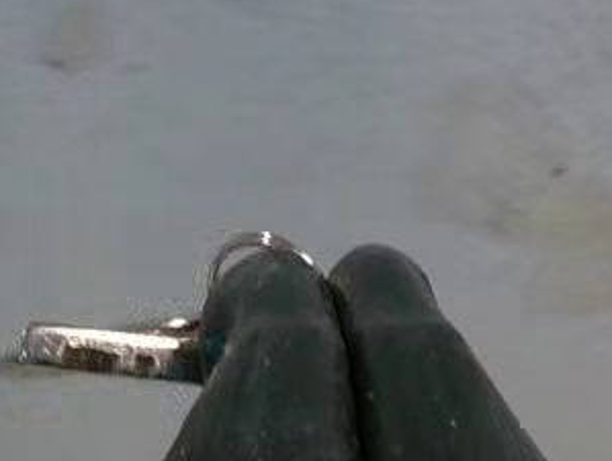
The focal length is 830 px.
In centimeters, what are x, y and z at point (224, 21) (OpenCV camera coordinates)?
(-2.9, -7.3, 29.2)

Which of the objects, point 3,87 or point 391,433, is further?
point 3,87

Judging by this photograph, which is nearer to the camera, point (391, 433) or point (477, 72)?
point (391, 433)

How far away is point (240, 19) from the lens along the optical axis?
0.956 feet

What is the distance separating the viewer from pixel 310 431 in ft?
0.212

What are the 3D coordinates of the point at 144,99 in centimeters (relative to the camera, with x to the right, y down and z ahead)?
(-6.0, -4.8, 30.4)

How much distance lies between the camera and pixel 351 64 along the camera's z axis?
293 millimetres

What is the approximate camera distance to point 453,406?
0.068 m

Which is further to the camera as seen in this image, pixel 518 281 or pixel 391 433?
pixel 518 281

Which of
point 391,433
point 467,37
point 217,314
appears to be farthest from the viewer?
point 467,37

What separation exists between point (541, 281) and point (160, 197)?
0.147m

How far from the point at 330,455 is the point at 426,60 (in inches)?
9.54

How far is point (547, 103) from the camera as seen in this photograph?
0.957ft

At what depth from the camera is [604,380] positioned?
32.3 cm

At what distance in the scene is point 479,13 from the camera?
0.932 ft

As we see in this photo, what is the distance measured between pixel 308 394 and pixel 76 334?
5.5 cm

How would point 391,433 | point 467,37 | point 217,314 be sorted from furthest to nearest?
1. point 467,37
2. point 217,314
3. point 391,433

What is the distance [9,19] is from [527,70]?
7.33 inches

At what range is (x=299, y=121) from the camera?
0.302m

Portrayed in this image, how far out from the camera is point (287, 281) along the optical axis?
0.090 meters

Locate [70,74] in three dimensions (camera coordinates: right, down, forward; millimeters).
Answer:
(-88, -58, 304)

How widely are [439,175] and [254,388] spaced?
243 mm

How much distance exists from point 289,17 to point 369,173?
2.46 inches
